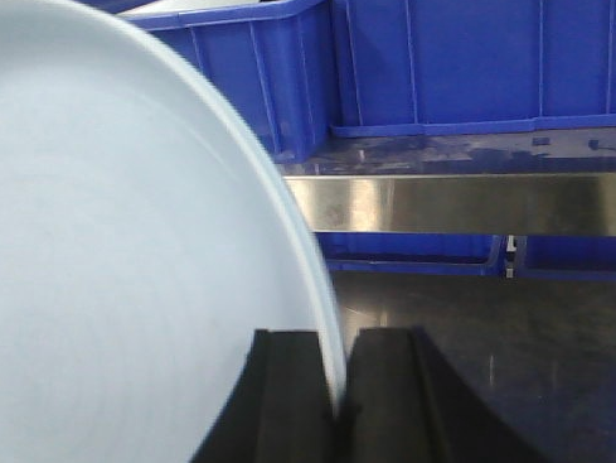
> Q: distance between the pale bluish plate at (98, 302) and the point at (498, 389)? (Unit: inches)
13.9 inches
